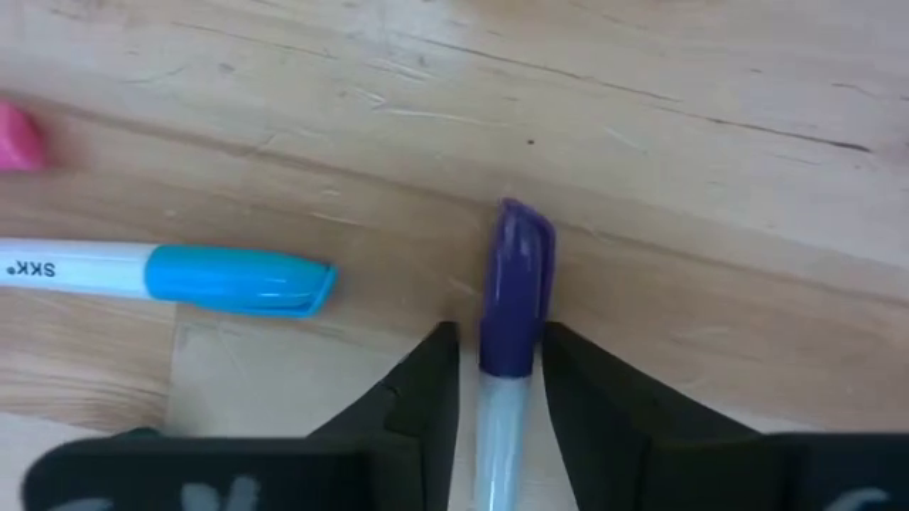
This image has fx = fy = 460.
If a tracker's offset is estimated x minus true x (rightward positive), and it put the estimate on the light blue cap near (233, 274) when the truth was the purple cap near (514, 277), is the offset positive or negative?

negative

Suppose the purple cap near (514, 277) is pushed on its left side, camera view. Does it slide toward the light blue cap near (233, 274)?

no

